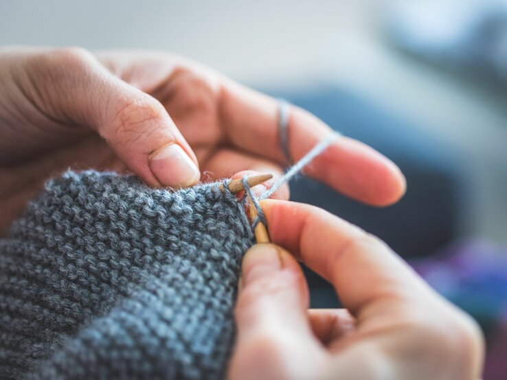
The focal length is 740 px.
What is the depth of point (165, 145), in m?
0.25
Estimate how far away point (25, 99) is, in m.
0.28
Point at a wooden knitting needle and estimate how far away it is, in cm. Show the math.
Pixel: (252, 208)
Edges: (242, 178), (264, 242)
Span in the image = sqrt((264 - 242)^2 + (242 - 178)^2) = 68 px
Real span ≈ 2.1 cm
Depth = focal length * real span / span in the image = 740 * 2.1 / 68 = 22.9 cm
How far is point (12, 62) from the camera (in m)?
0.29
